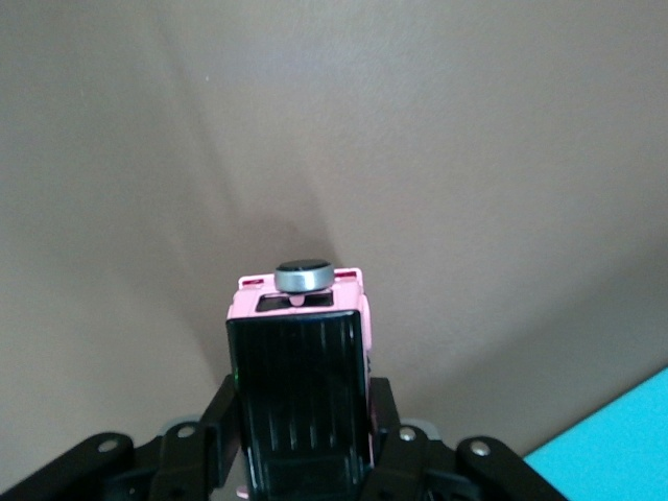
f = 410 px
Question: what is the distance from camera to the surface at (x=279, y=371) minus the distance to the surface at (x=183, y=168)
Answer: approx. -4.4 cm

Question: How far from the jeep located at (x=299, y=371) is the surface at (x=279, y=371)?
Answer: approx. 0.6 cm

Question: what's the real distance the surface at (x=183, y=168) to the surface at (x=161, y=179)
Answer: approx. 1.0 cm

